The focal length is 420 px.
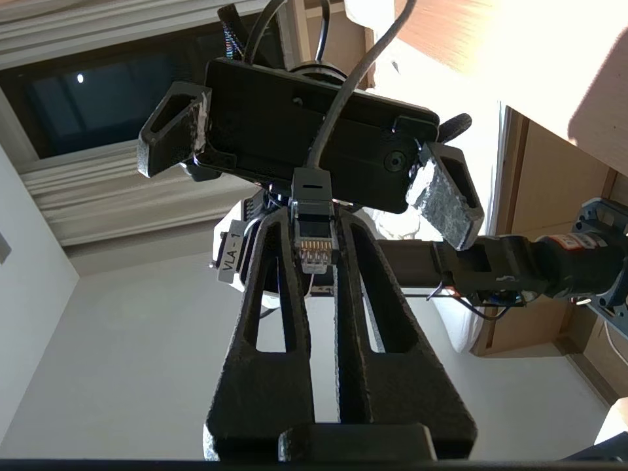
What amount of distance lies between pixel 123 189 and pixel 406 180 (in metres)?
3.390

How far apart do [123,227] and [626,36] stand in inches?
136.10

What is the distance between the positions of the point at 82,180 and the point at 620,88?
11.301ft

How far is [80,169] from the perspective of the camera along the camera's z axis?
3118 mm

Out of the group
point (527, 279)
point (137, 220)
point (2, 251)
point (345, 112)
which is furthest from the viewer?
point (137, 220)

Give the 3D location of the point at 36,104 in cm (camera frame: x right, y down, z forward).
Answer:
(-206.2, -97.4, 295.6)

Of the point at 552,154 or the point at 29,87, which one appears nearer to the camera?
the point at 552,154

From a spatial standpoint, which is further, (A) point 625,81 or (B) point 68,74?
(B) point 68,74

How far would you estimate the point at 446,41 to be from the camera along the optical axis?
86.0cm

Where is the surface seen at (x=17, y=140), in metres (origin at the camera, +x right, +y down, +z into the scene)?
(-2.195, -0.700, 2.932)

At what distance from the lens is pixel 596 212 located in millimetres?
624

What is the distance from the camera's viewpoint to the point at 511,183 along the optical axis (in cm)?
151.5

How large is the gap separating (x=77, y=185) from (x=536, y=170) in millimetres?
3100

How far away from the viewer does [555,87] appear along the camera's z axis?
562 millimetres

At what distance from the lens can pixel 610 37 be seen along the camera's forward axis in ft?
1.505

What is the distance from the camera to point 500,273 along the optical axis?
1.947 feet

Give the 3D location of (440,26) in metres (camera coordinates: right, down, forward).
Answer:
(0.251, -0.419, 0.873)

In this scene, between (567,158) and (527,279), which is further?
(567,158)

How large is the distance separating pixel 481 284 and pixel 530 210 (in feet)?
3.774

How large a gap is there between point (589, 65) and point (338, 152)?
1.418 feet

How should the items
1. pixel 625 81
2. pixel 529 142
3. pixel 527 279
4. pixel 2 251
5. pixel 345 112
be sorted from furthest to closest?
1. pixel 2 251
2. pixel 529 142
3. pixel 527 279
4. pixel 625 81
5. pixel 345 112

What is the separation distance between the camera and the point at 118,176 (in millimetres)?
3138

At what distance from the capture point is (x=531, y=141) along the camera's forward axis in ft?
4.691
